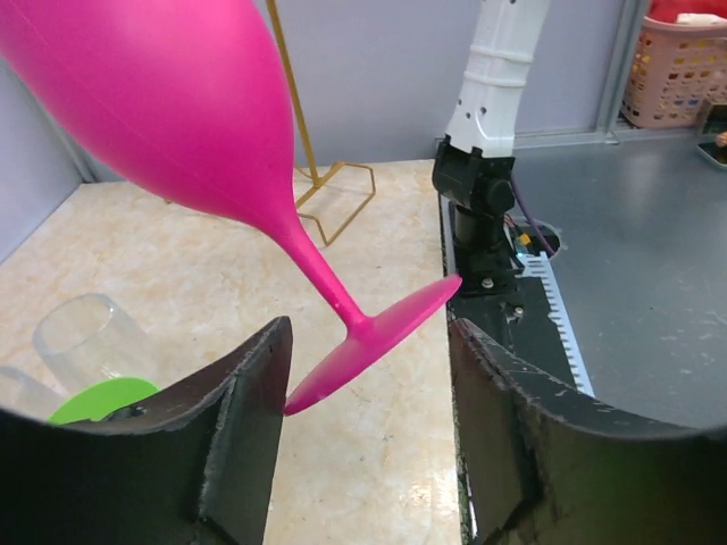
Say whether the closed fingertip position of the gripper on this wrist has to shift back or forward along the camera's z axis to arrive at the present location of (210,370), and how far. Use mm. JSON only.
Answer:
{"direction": "back", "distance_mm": 50}

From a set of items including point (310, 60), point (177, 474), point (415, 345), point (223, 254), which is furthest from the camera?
point (310, 60)

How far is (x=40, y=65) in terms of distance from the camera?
0.342 feet

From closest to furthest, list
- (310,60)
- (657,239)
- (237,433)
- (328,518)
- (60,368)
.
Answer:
(237,433)
(60,368)
(328,518)
(657,239)
(310,60)

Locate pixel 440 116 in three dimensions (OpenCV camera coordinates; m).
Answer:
(0.128, -0.284, 0.801)

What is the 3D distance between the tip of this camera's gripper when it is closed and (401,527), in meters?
0.285

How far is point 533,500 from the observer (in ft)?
0.237

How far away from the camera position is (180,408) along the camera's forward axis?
0.253 ft

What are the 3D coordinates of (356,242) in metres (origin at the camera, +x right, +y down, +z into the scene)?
(-0.019, -0.045, 0.643)

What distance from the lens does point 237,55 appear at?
11.9cm

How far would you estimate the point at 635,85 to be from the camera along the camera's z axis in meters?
0.741

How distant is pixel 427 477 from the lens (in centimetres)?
38.8

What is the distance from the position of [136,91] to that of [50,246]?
782 millimetres

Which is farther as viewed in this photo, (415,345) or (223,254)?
(223,254)

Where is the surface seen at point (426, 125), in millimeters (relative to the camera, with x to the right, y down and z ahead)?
(105, -272, 814)

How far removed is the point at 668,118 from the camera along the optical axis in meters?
0.742

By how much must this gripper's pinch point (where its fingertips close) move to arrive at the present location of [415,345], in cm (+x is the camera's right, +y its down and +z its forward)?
(5.0, 6.1, 34.5)

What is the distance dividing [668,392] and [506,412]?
0.422 meters

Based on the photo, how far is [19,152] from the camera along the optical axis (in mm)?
788

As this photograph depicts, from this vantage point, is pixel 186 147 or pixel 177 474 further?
pixel 186 147

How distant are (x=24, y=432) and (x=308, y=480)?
39.7 centimetres

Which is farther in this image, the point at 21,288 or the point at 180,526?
the point at 21,288

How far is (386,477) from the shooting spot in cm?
39.2

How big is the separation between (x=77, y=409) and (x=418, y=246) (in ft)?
1.435

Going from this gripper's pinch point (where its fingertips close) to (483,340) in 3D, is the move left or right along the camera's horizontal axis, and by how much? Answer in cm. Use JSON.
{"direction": "right", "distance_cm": 3.0}

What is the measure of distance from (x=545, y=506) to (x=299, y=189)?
2.425 feet

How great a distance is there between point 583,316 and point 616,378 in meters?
0.082
